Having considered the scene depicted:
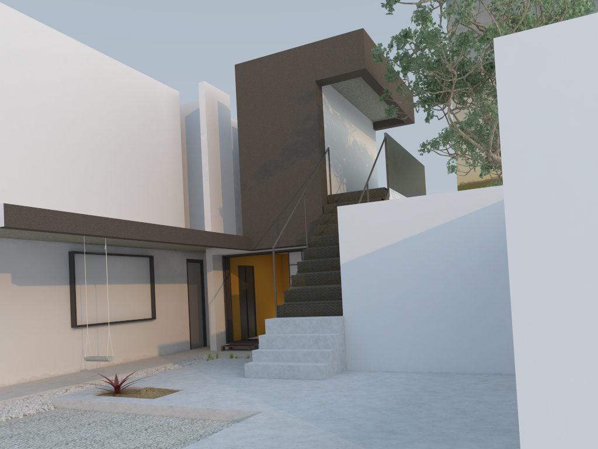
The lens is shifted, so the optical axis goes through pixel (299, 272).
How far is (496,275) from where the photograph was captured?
619 centimetres

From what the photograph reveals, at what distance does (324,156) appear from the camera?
9.73m

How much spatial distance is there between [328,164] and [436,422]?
671 centimetres

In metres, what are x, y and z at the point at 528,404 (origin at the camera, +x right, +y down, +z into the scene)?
(1.05, 0.60, 2.35)

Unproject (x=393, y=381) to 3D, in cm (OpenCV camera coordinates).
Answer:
(111, 126, 602)

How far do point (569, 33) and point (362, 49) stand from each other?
7.51m

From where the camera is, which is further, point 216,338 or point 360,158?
point 360,158

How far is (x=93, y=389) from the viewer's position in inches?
257

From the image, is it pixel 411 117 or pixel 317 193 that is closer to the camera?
pixel 317 193

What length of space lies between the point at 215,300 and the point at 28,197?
13.8ft

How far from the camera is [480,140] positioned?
9.14 m

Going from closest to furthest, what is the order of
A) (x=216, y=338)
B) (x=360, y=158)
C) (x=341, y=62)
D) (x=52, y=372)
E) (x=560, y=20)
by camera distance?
(x=560, y=20) → (x=52, y=372) → (x=341, y=62) → (x=216, y=338) → (x=360, y=158)

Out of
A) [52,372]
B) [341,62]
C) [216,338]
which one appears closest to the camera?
[52,372]

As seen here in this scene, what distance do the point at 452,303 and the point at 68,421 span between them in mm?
4573

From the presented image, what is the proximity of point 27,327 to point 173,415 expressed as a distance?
13.0 ft

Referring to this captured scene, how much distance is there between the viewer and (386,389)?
559 centimetres

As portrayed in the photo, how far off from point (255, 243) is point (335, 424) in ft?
20.8

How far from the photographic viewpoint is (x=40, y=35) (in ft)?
27.8

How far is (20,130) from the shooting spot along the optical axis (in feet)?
26.4

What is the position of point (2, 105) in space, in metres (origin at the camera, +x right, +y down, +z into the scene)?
(-4.49, -2.53, 7.79)

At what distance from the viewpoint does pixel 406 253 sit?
21.9ft

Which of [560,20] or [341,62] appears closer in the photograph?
[560,20]

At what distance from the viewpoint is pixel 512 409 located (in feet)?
14.5
